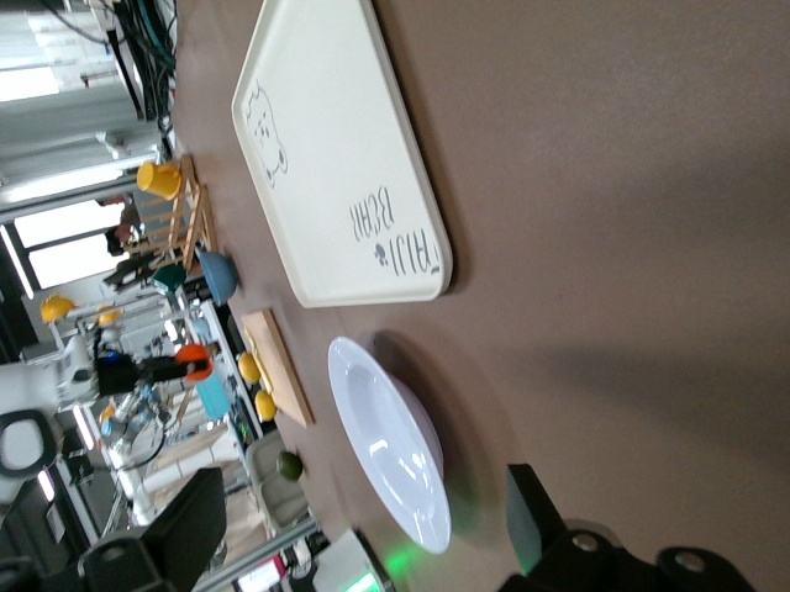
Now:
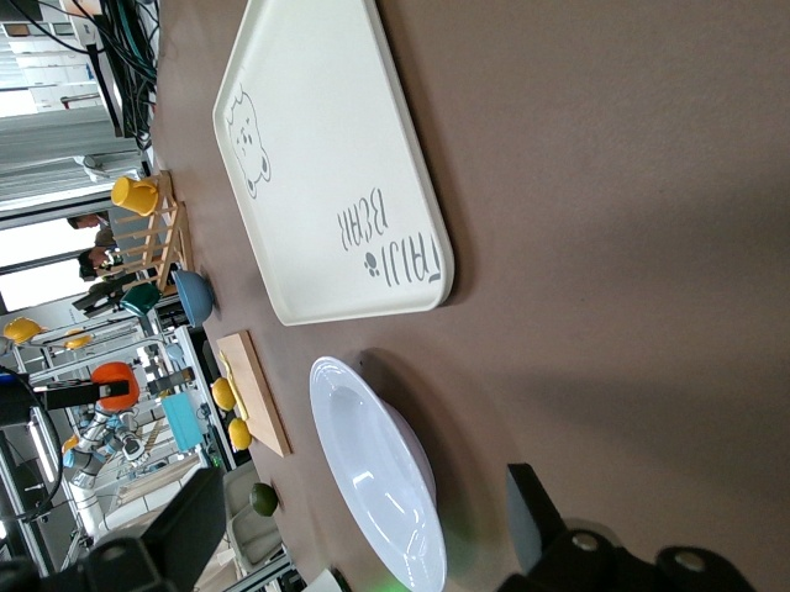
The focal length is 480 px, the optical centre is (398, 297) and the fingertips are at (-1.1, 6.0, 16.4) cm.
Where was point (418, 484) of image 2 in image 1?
[426, 453]
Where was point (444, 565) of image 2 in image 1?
[449, 526]
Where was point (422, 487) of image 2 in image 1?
[429, 456]
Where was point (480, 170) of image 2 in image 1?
[472, 177]
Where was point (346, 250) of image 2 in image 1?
[358, 241]
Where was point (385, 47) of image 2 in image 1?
[386, 61]
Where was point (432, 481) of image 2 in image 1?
[439, 449]
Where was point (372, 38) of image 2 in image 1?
[373, 52]
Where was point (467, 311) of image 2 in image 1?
[465, 300]
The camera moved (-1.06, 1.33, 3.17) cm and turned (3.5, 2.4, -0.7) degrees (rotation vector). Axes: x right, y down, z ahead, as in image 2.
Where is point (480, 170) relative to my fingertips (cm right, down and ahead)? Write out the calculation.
Match in image 1: (472, 177)
Lens distortion: small
Corrected for the turn = (472, 177) rotated by (-3.5, -2.4, 0.7) degrees = (452, 209)
Disparity in y = 209 - 170 = 39 px
Pixels from centre = 209 - 297 = -88 px
Depth = (focal length * move down - pixels from centre * move ahead) / disparity = (480 * 1.33 - (-88) * 3.17) / 39 = (638.4 - (-278.96)) / 39 = 917.36 / 39 = 23.5 cm
Right of the camera = (x - centre x) * depth / focal length = (480 - 398) * 23.5 / 480 = 4.0 cm
Down from the camera = (y - centre y) * depth / focal length = (170 - 297) * 23.5 / 480 = -6.2 cm
From the fingertips = (right, down, depth) - fingertips = (4.0, -6.2, 23.5) - (-1.1, 6.0, 16.4) = (5.1, -12.2, 7.1) cm
Between the fingers? no
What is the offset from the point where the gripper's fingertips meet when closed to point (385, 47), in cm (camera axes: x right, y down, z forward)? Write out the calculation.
Match in image 1: (386, 61)
Lens distortion: small
Corrected for the turn = (386, 61) rotated by (-3.5, -2.4, 0.7) degrees = (369, 96)
Disparity in y = 96 - 47 = 49 px
Pixels from centre = 96 - 297 = -201 px
Depth = (focal length * move down - pixels from centre * move ahead) / disparity = (480 * 1.33 - (-201) * 3.17) / 49 = (638.4 - (-637.17)) / 49 = 1275.57 / 49 = 26.0 cm
Right of the camera ~ -0.7 cm
Down from the camera ~ -13.7 cm
From the fingertips = (right, down, depth) - fingertips = (-0.7, -13.7, 26.0) - (-1.1, 6.0, 16.4) = (0.4, -19.7, 9.6) cm
Between the fingers? no
